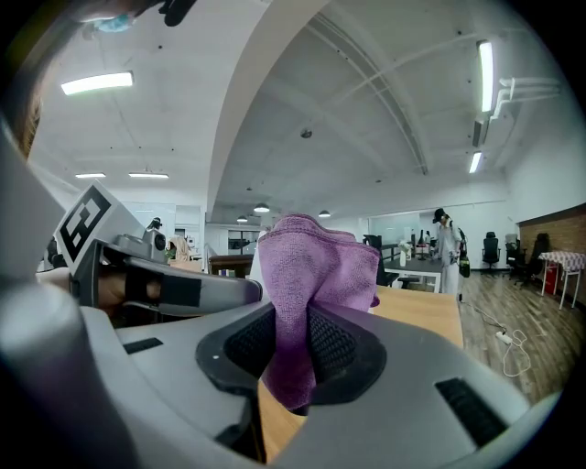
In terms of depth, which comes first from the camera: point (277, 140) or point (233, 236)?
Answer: point (277, 140)
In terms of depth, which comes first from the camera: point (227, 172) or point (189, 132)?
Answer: point (189, 132)
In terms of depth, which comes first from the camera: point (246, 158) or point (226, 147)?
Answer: point (226, 147)
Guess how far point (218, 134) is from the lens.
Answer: 1.14 m
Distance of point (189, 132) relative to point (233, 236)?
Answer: 6.10 m
